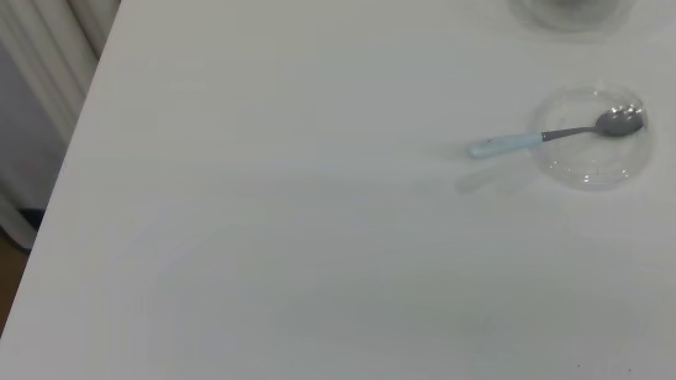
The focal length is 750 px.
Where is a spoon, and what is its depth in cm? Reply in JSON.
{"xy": [623, 121], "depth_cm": 55.7}
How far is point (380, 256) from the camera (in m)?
0.52
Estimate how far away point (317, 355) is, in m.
0.49
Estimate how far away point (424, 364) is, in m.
0.49
